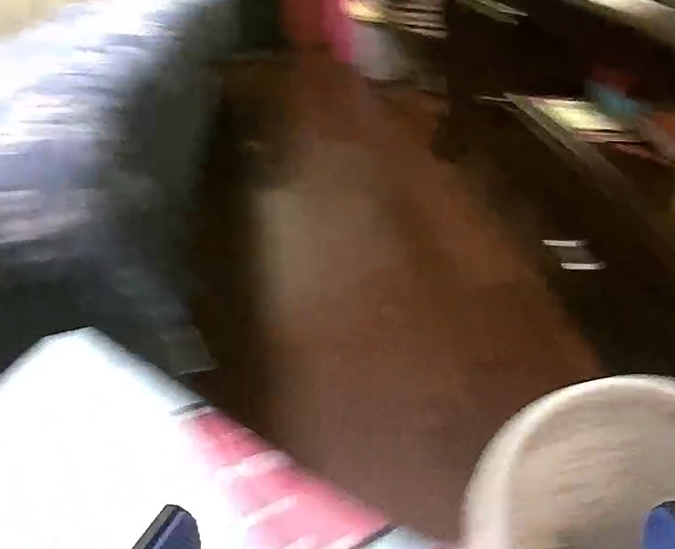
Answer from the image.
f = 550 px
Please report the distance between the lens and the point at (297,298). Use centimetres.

Around 111.5 centimetres

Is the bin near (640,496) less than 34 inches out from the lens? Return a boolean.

True

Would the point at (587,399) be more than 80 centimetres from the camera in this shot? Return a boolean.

False

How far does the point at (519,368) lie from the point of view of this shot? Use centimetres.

Around 89.2 centimetres

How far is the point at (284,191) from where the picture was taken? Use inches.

Around 58.8 inches

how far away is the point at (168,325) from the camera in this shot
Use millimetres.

Around 552 millimetres

